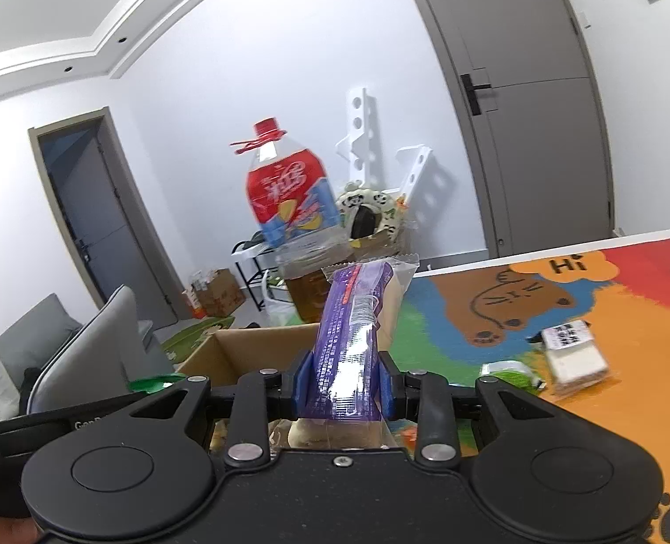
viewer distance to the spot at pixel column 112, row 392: 16.0in
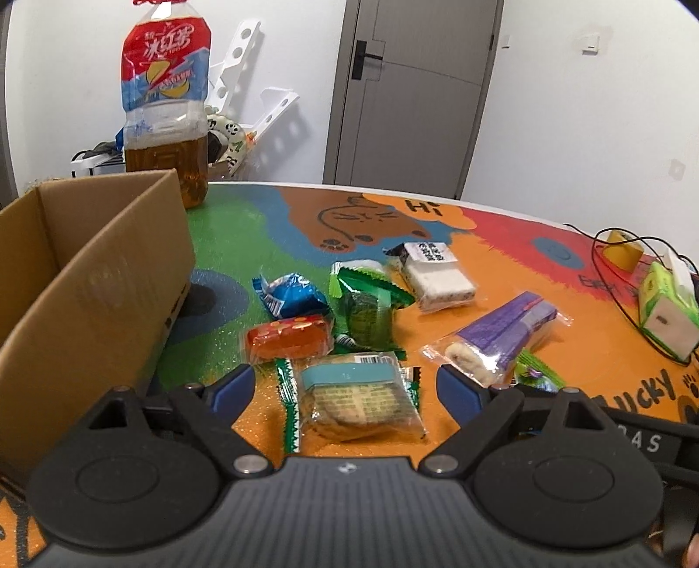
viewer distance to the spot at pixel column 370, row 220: 15.2in
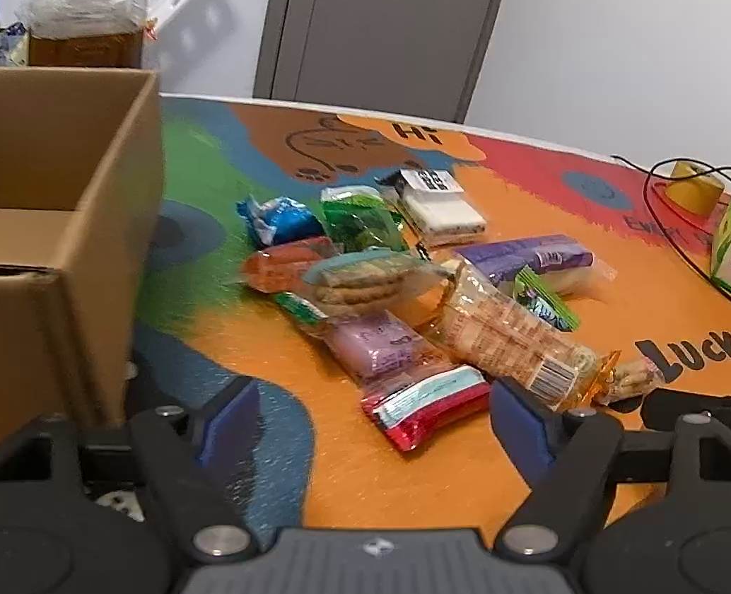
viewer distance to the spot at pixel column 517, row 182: 20.2in
